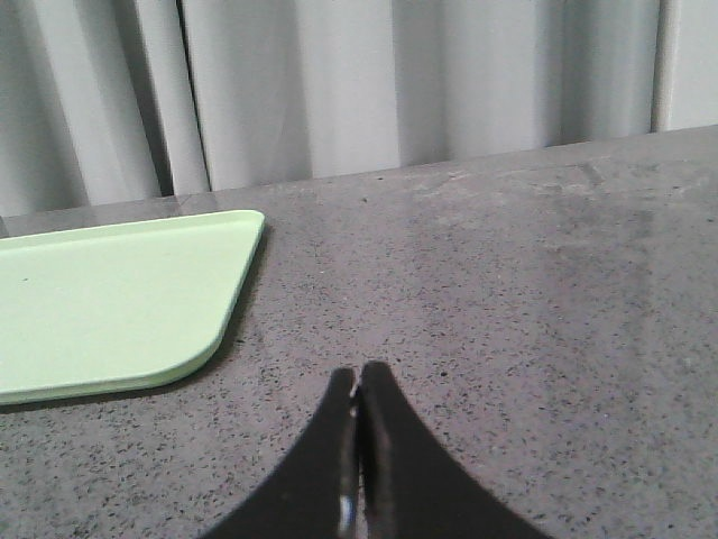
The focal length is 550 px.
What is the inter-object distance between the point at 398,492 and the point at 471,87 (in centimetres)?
63.8

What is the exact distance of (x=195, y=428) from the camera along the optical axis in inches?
10.29

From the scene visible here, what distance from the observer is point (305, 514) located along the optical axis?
0.065 meters

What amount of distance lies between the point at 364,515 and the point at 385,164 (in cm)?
60.0

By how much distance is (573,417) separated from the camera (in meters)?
0.237

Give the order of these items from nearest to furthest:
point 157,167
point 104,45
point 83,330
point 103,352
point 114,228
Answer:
point 103,352 → point 83,330 → point 114,228 → point 104,45 → point 157,167

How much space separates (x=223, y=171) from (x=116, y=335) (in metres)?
0.348

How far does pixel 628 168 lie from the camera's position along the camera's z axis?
0.541 m

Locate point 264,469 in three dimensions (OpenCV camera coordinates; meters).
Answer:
(-0.038, 0.089, 0.232)

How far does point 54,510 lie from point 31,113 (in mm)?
570

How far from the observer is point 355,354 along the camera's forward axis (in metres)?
0.302

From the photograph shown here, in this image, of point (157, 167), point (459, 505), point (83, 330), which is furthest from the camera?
point (157, 167)

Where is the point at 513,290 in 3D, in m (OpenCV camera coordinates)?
(0.099, 0.021, 0.346)

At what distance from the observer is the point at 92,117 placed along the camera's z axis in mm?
633

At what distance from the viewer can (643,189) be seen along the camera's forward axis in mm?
486

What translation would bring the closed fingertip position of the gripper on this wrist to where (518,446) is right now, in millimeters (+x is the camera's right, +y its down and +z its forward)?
(63, 45, 109)

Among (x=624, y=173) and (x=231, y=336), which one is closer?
(x=231, y=336)

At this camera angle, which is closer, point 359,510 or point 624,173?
point 359,510

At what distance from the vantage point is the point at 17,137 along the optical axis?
655 millimetres

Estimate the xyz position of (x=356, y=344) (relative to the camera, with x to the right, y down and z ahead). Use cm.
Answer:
(0.0, 4.9, 31.1)

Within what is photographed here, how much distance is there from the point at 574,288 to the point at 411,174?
0.319 m

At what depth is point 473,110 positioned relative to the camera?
661mm

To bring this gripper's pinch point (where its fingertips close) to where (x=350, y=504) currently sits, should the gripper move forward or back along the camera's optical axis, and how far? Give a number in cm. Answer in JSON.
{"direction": "back", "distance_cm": 4.7}

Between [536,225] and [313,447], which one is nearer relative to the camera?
[313,447]

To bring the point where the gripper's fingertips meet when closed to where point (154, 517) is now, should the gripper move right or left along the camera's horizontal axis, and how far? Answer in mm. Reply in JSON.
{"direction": "left", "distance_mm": 81}

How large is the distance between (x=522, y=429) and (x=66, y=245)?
0.457 metres

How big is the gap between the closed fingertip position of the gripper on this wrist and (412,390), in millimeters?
156
